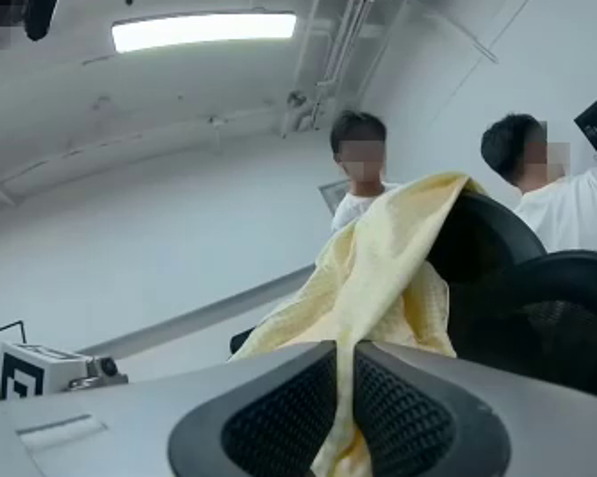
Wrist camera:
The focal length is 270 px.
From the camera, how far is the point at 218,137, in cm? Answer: Around 270.5 cm.
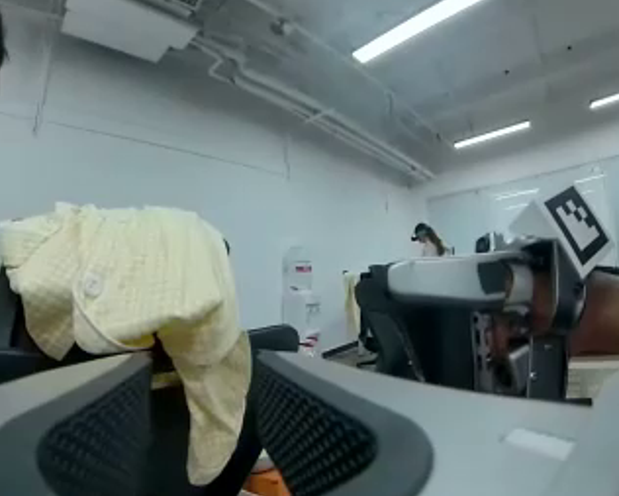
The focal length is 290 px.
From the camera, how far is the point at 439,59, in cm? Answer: Around 367.3 cm.
